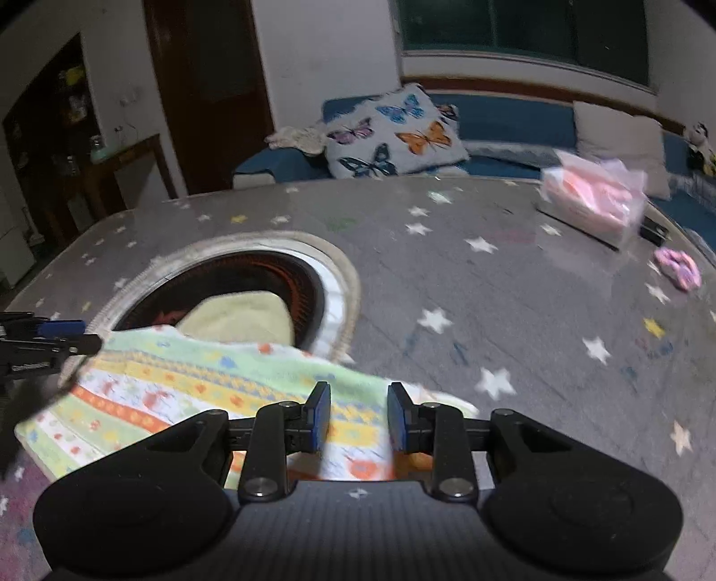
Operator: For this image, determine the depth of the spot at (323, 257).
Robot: Looks like 33.4 cm.
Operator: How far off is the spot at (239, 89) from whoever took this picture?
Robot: It's 177.3 cm away.
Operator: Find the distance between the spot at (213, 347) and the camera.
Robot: Somewhere near 22.4 cm.
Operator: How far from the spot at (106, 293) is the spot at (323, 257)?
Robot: Estimated: 30.2 cm.
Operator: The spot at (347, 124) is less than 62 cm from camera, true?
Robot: no
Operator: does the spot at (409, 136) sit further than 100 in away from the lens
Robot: no
